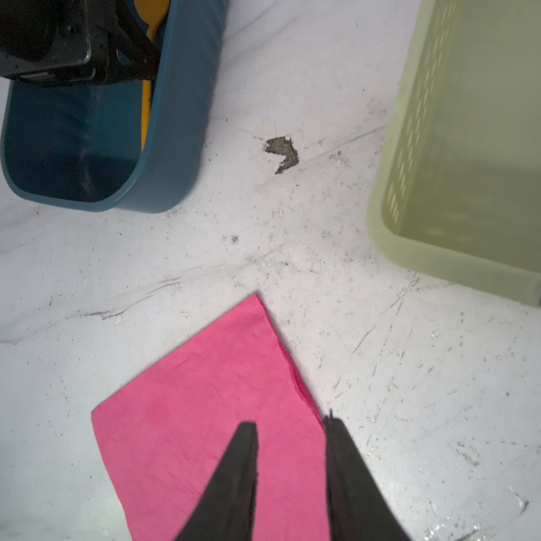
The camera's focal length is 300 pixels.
Q: How far apart sideways are the gripper tips and the blue tub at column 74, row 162, and in what direction? Roughly is fine.
A: Probably 20 cm left.
Q: With 10 cm more along my pointing direction, would I still be short of the blue tub? True or false?
A: True
Q: Using the camera on the wrist, should the hand be nudged up or down to point right at the blue tub?
A: Needs to go up.
